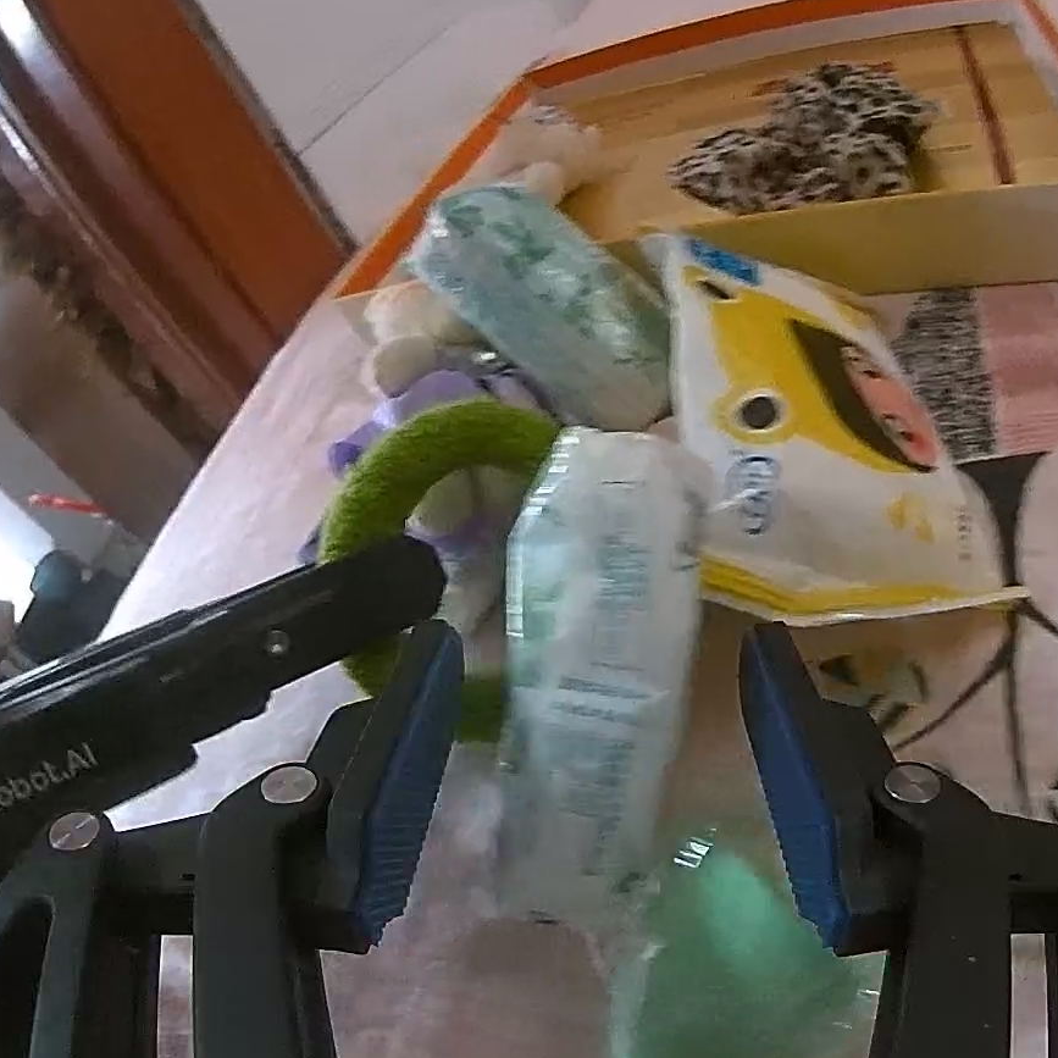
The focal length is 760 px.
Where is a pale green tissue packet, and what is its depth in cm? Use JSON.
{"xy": [607, 622], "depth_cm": 10.5}
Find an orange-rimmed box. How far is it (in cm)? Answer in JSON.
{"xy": [1046, 220], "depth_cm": 17.7}
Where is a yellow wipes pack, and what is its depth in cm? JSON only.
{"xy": [814, 439], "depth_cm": 14.1}
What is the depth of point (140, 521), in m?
0.72
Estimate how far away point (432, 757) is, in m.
0.10
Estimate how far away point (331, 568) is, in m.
0.14
